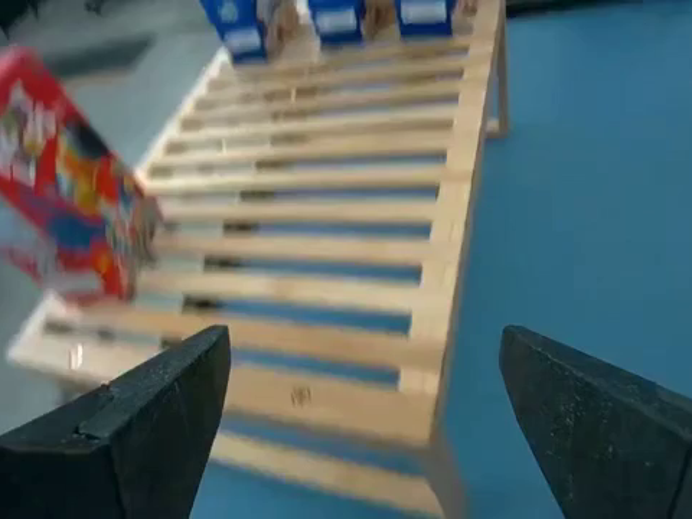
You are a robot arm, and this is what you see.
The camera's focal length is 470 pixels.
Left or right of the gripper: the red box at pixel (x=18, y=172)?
left
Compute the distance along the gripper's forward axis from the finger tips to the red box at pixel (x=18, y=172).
approximately 116 mm
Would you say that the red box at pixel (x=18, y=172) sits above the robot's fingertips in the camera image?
yes
